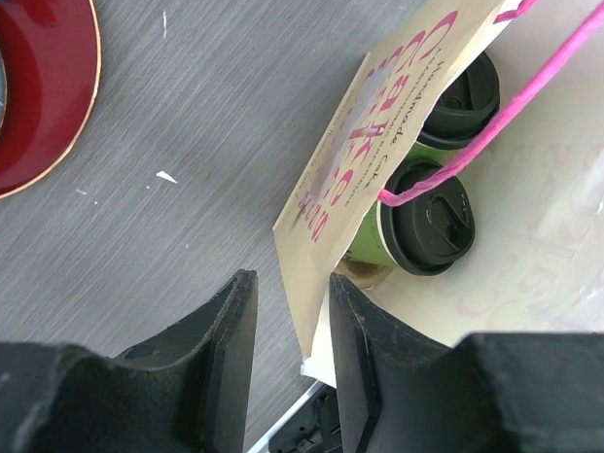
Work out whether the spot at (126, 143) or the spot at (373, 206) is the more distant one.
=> spot at (126, 143)
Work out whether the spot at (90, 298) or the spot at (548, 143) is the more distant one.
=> spot at (90, 298)
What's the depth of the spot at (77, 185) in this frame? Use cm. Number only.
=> 38.6
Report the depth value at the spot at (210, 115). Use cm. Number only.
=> 38.7
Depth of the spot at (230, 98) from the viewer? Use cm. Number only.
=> 38.5
